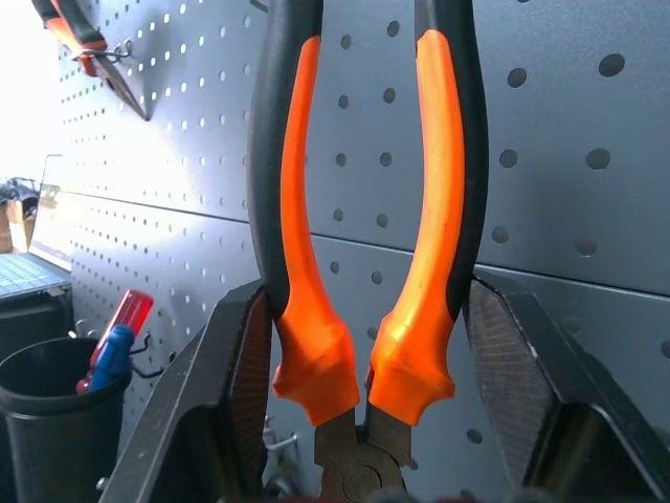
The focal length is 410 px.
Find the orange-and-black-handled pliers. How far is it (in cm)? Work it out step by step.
Position in the image: (64, 18)
Edge pixels: (82, 65), (107, 45)
Span in the image = sqrt((107 - 82)**2 + (65 - 45)**2) = 32 px
Real span ~ 2.5 cm
Distance from the camera = focal length * real span / span in the image = 410 * 2.5 / 32 = 32.0 cm
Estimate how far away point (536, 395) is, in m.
0.065
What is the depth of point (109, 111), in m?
0.375
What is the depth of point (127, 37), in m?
0.330
